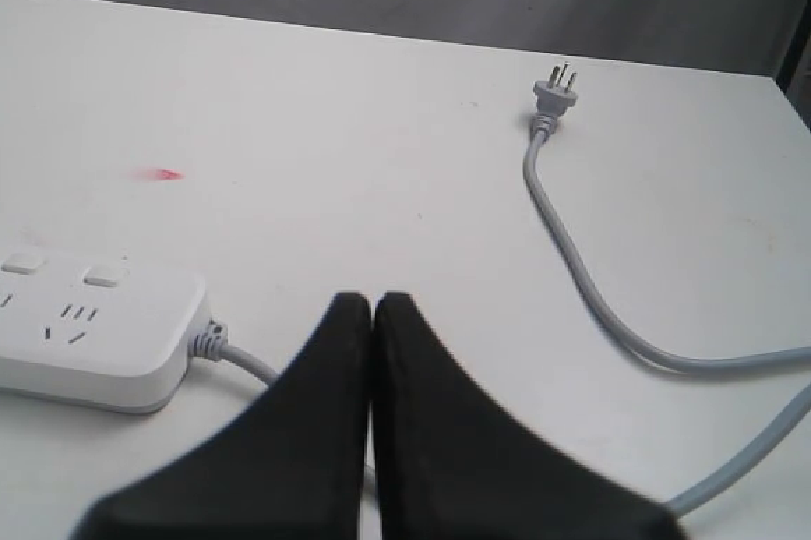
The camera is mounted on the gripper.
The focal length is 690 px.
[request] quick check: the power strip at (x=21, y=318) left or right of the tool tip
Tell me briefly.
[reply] Pretty sure it's left.
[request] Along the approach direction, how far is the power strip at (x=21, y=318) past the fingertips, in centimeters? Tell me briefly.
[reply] It's 16.5 cm.
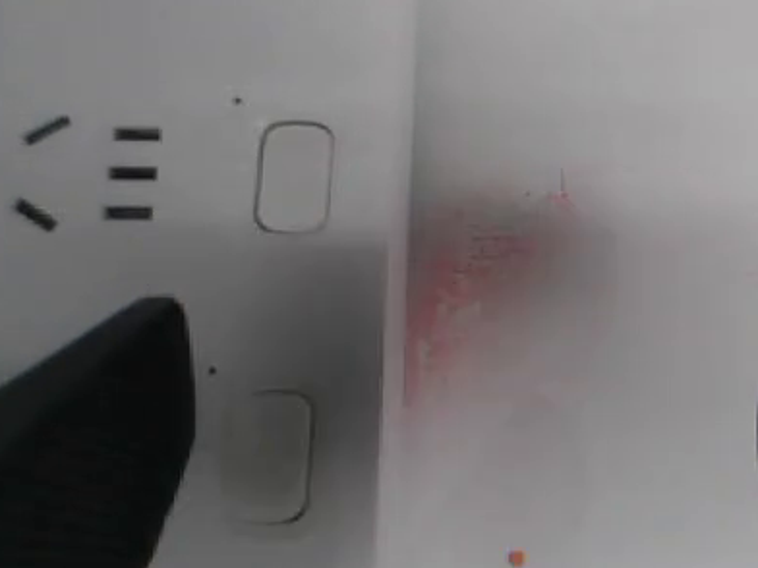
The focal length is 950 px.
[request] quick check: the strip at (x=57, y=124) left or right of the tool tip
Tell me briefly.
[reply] Pretty sure it's left.
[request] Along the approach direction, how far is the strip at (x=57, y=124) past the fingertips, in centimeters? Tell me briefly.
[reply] It's 4.5 cm.
